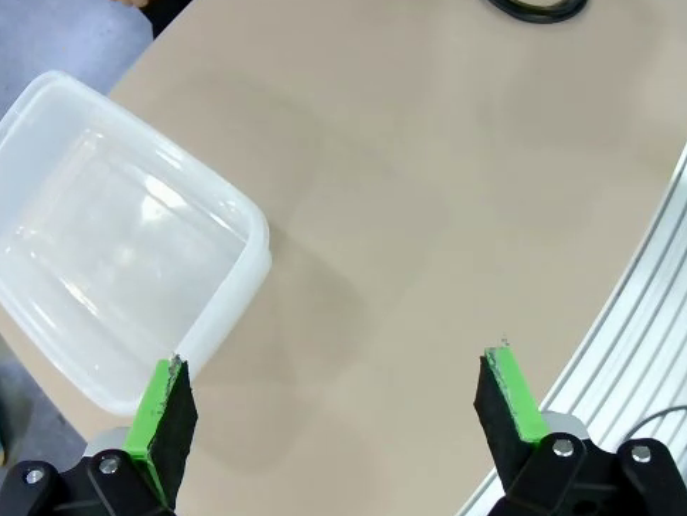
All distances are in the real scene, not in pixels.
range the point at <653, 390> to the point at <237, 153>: 584 millimetres
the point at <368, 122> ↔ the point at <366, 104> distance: 22 millimetres
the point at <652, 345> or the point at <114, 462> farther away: the point at <652, 345>
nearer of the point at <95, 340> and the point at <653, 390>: the point at <95, 340>
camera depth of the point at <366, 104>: 526 millimetres
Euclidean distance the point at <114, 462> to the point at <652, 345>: 658 millimetres
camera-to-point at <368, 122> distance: 521 millimetres
